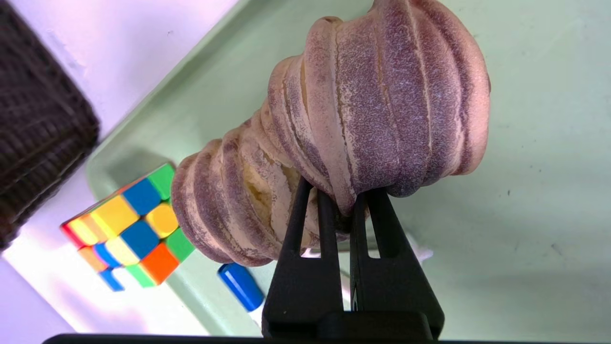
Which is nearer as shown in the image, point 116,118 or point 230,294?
point 116,118

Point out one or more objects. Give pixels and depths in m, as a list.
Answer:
- striped bread roll (381,95): 0.080 m

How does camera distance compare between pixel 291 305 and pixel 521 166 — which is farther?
pixel 521 166

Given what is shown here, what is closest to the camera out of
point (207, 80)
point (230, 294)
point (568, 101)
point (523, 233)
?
point (568, 101)

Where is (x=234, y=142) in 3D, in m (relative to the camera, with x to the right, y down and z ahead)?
(-0.027, -0.012, 0.115)

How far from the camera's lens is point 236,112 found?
0.16 m

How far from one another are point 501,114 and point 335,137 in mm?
72

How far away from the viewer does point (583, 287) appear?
5.16 inches

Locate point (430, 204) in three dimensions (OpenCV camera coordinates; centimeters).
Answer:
(5.6, 1.4, 14.3)

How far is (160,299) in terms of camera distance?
32.1 centimetres

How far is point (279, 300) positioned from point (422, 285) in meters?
0.03

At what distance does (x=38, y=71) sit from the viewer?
19.3 centimetres

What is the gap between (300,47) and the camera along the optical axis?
0.438 feet

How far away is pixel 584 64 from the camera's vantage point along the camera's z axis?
0.10 meters

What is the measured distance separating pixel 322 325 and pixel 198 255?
0.678ft

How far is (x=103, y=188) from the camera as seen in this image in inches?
10.04

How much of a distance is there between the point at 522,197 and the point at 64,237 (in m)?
0.44

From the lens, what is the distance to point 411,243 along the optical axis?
15.6cm
